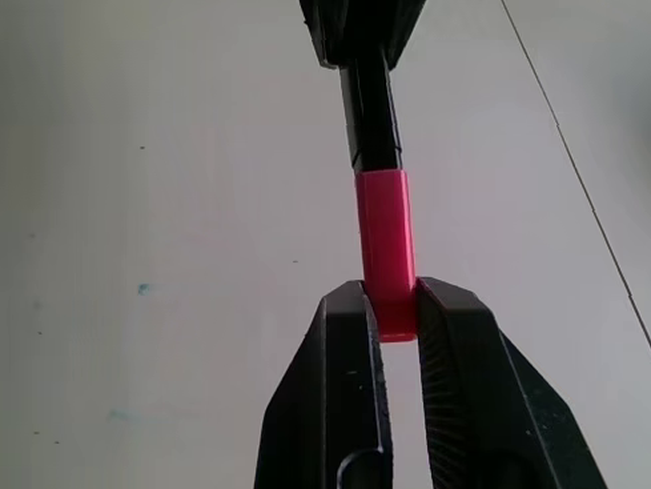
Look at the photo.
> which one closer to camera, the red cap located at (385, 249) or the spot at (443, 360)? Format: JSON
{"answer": "spot at (443, 360)"}
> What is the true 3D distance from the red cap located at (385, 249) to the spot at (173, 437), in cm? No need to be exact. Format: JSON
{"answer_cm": 11}
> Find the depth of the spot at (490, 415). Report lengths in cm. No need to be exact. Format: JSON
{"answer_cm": 6}
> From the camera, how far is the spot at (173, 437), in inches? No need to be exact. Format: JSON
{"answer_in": 7}
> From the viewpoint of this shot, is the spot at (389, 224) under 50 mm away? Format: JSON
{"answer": false}
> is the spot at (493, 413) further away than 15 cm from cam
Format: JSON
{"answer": false}
